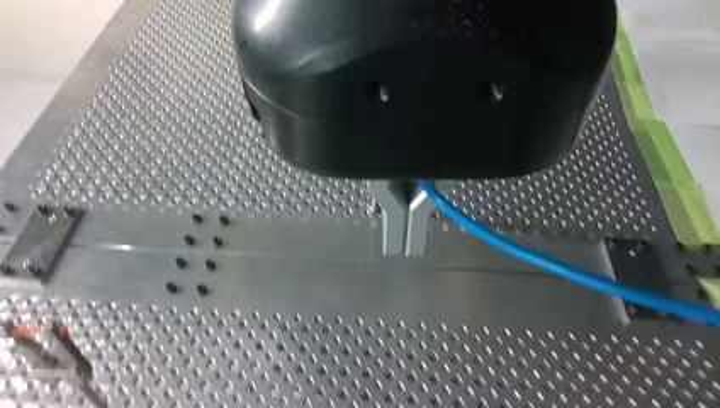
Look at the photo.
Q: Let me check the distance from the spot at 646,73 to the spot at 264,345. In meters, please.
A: roughly 0.68 meters
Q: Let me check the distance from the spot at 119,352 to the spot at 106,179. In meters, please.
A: roughly 0.24 meters
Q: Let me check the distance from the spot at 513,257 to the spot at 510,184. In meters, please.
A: roughly 0.11 meters
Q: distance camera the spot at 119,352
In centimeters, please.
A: It's roughly 47 centimeters from the lens.
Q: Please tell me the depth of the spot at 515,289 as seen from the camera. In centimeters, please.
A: It's roughly 52 centimeters from the lens.
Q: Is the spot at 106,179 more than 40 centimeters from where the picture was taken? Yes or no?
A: yes
